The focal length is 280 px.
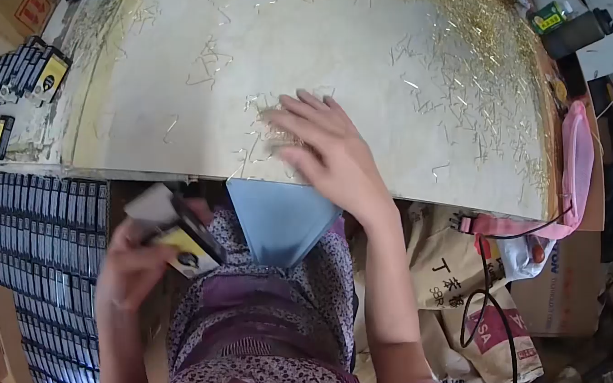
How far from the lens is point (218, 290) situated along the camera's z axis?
424 mm

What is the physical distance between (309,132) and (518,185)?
382mm

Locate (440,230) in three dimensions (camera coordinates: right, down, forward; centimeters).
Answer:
(31.9, 8.5, 60.3)

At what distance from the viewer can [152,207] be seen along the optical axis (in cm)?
21.8

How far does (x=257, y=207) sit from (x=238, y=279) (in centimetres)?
18.4

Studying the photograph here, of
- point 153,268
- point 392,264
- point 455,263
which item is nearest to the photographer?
point 153,268

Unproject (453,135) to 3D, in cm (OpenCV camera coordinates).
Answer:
(21.6, -8.5, 36.2)

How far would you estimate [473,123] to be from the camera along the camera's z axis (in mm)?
371

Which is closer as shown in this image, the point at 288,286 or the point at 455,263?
the point at 288,286

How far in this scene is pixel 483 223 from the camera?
1.668 feet

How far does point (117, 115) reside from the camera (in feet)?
0.93

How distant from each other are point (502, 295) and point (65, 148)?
1.27m

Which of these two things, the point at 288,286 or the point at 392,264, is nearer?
the point at 392,264

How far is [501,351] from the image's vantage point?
0.58 m

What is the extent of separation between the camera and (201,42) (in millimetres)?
311

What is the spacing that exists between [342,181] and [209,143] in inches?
6.16

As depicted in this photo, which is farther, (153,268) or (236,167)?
(236,167)

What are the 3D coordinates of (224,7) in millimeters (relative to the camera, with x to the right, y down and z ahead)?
(-106, -264, 320)

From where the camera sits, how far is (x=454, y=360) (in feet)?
2.31

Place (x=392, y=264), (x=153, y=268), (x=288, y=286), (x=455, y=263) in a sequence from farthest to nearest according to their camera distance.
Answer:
(x=455, y=263) > (x=288, y=286) > (x=392, y=264) > (x=153, y=268)

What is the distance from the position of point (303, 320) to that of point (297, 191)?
20.9 cm

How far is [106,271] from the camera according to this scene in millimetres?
217

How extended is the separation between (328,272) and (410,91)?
1.138ft
